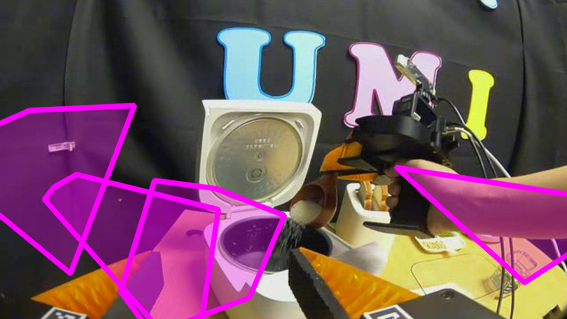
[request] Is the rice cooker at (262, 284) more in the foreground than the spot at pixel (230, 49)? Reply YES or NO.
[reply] YES
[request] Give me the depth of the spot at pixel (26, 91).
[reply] 49.8 centimetres
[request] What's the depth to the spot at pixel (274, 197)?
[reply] 59.6 centimetres
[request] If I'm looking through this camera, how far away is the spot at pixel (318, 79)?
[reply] 82.0 centimetres
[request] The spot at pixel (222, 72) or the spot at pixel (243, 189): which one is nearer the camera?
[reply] the spot at pixel (243, 189)
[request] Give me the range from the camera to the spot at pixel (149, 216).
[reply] 88.8 centimetres
